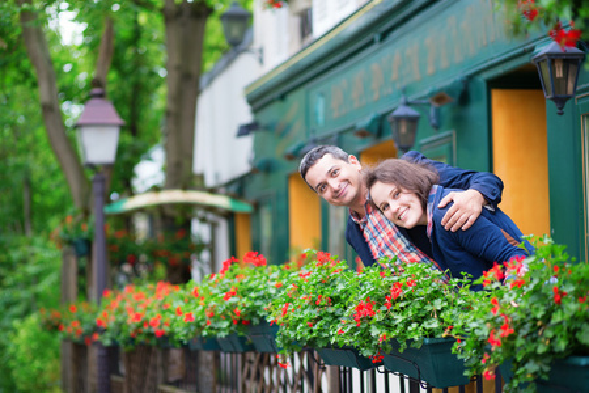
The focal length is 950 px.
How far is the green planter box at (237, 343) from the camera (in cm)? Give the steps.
Opposite edges: (218, 344), (252, 344)
Real size: about 23.0 cm
Size in pixels = 252 - 218 = 34 px
Depth = focal length * real size / size in pixels = 950 * 23.0 / 34 = 642.6 cm
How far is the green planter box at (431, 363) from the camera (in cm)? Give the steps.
Opposite edges: (385, 367), (463, 361)
Real size: about 32.4 cm
Size in pixels = sqrt((463 - 385)^2 + (367 - 361)^2) = 78 px
Depth = focal length * real size / size in pixels = 950 * 32.4 / 78 = 394.6 cm
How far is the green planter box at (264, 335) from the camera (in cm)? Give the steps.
Opposite edges: (246, 331), (277, 331)
Real size: about 20.0 cm
Size in pixels = 277 - 246 = 31 px
Depth = focal length * real size / size in pixels = 950 * 20.0 / 31 = 612.9 cm
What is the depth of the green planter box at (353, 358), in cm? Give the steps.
Opposite edges: (317, 353), (381, 363)
Real size: about 32.8 cm
Size in pixels = sqrt((381 - 317)^2 + (363 - 353)^2) = 65 px
Depth = focal length * real size / size in pixels = 950 * 32.8 / 65 = 479.4 cm
